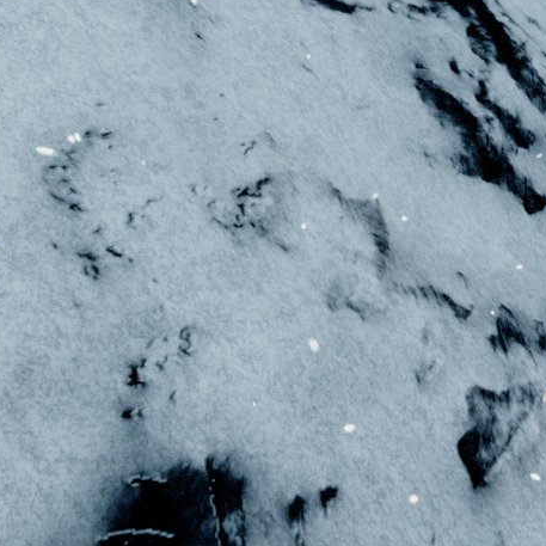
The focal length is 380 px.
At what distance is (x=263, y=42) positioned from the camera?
173 inches

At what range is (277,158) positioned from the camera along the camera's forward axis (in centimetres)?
391

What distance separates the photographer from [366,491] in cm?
321

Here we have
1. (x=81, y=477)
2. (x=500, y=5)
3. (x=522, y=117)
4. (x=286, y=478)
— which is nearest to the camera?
(x=81, y=477)

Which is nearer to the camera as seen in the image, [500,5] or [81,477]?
[81,477]

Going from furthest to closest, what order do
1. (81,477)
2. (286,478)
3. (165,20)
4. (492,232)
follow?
1. (492,232)
2. (165,20)
3. (286,478)
4. (81,477)

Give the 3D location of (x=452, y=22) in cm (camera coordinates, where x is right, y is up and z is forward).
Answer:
(301, 423, 616)

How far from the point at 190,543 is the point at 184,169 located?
2.78 meters

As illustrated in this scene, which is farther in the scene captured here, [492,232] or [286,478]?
[492,232]

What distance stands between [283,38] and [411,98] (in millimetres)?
2038

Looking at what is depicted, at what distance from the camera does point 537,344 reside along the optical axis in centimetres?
476

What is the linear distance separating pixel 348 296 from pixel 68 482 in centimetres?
259

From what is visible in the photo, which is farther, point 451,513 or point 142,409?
point 451,513

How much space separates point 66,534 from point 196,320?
4.93ft

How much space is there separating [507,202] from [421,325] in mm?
2928

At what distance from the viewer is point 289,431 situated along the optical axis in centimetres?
312

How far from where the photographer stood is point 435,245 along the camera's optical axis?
15.4 ft

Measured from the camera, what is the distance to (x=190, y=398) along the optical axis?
2.91 m

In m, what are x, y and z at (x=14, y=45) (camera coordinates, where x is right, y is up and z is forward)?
(-2.30, 2.02, 3.09)

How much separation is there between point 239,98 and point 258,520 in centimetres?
376

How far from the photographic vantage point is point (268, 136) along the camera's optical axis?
156 inches

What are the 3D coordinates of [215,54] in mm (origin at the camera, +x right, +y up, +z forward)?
(-646, 2465, 4025)

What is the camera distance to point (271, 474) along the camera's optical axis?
116 inches
